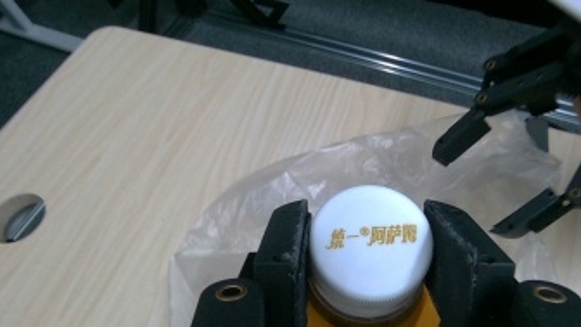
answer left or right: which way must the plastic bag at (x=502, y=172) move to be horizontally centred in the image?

left

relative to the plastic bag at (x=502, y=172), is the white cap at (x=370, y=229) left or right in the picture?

left

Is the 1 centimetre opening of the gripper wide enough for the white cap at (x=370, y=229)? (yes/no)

No

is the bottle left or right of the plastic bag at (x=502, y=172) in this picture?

left

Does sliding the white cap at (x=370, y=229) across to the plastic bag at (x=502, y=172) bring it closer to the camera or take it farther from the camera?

farther

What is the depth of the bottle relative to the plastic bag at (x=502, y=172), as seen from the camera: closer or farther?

closer

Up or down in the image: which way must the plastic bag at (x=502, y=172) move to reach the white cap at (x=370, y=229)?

down

